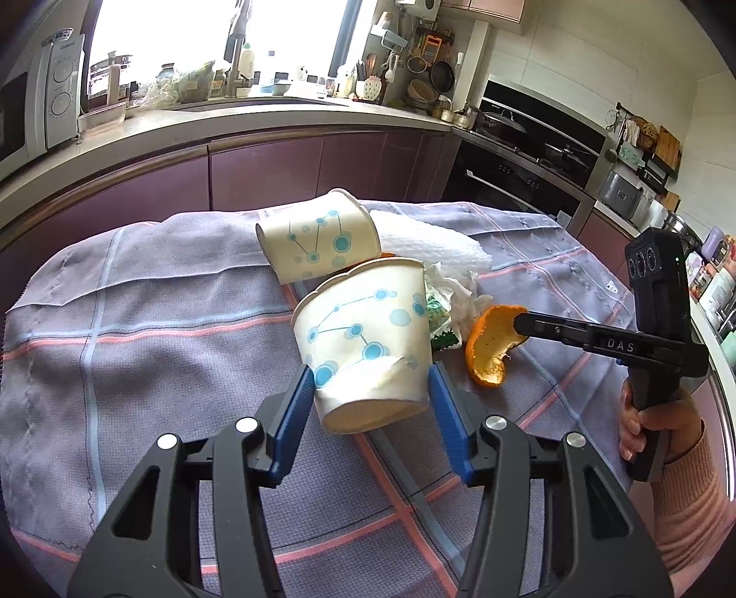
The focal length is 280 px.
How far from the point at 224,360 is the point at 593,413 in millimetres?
307

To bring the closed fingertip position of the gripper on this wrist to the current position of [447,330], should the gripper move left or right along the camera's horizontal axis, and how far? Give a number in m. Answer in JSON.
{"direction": "right", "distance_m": 0.048}

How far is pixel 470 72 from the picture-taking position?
140.6cm

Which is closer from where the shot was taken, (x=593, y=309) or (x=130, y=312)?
(x=130, y=312)

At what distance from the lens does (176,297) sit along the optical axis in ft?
0.58

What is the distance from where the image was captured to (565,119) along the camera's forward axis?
1.22m

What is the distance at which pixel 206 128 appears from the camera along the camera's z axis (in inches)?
14.92

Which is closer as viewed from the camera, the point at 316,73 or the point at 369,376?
the point at 369,376

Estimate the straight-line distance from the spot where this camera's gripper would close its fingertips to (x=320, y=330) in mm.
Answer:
30

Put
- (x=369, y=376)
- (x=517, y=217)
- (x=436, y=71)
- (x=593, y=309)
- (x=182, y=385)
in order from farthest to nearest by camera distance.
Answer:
1. (x=436, y=71)
2. (x=517, y=217)
3. (x=593, y=309)
4. (x=182, y=385)
5. (x=369, y=376)

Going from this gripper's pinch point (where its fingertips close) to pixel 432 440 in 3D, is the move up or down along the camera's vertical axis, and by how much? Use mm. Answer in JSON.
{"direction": "down", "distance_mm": 51}

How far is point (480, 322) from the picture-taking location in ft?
0.69

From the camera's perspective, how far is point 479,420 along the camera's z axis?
0.268ft

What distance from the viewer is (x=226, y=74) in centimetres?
67.3

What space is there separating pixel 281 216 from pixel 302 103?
3.558ft

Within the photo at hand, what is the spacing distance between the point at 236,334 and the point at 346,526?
13.6cm

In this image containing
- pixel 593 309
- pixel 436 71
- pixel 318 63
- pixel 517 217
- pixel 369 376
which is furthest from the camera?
pixel 436 71

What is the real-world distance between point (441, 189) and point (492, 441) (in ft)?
5.37

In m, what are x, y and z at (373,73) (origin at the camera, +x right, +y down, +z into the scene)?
(0.017, -1.274, 1.242)

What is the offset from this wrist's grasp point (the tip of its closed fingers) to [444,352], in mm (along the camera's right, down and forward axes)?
(56, 7, 78)

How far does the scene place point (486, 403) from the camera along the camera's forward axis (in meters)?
0.18

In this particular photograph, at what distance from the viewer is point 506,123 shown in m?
1.26

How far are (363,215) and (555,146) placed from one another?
1793 millimetres

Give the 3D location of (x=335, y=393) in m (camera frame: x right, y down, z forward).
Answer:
(-0.015, 0.039, 0.111)

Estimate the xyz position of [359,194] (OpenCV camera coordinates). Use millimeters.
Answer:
(-39, -369, 971)

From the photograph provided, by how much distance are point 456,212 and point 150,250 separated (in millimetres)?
394
